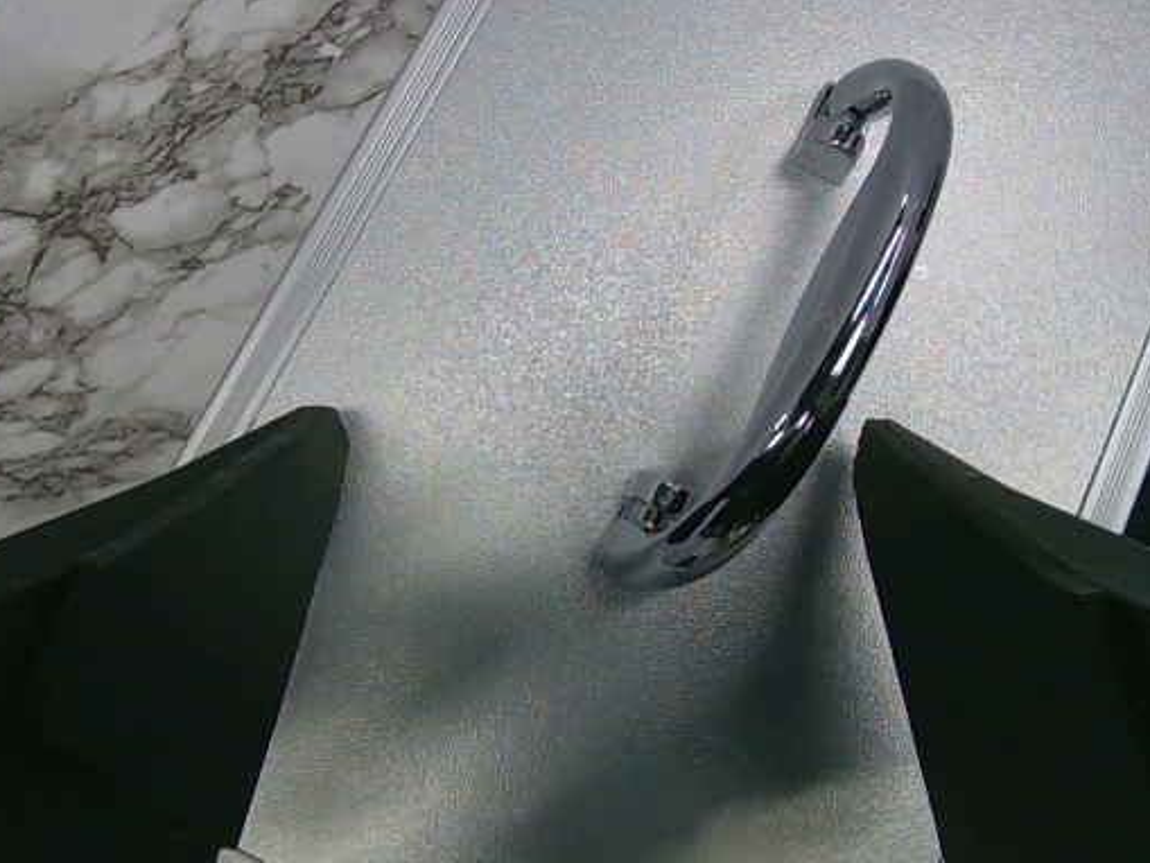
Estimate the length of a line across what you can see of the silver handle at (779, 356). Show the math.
Physical size ≈ 8.7 cm
Endpoints: (666, 589), (922, 68)
Size in pixels = √((922 − 666)² + (589 − 68)²) = 580 px
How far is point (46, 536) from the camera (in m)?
0.091
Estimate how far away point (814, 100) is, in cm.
16.6
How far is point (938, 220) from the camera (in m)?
0.164
